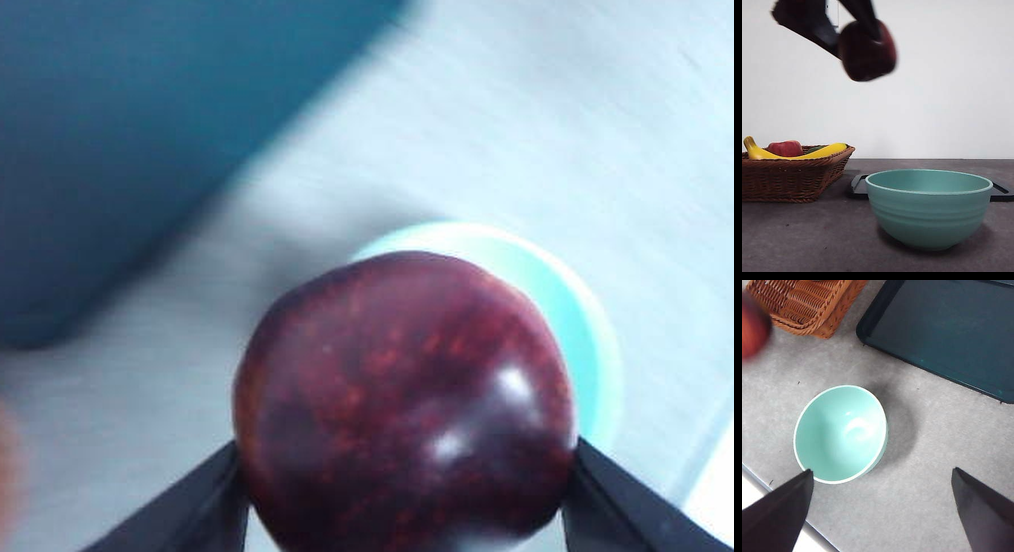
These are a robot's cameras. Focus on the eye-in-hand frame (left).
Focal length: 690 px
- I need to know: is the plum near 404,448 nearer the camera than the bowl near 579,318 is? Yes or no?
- yes
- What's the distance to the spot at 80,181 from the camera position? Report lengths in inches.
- 12.5 inches
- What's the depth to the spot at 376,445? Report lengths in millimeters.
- 98 millimeters
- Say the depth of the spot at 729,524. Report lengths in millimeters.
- 324 millimeters
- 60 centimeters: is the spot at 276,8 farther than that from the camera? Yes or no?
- no
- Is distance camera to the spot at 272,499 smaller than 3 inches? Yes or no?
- no
